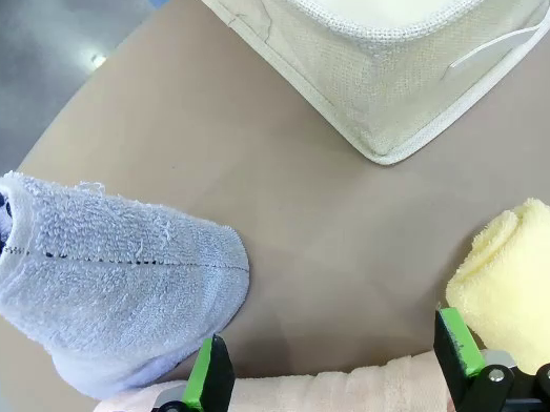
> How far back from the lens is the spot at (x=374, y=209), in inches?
9.5in
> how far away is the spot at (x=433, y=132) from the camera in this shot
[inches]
8.9in
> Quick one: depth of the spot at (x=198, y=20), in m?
0.300m
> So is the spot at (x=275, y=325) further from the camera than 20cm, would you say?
Yes
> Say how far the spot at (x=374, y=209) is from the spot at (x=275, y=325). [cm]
10.1cm
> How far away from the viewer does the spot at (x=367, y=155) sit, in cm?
24.1cm
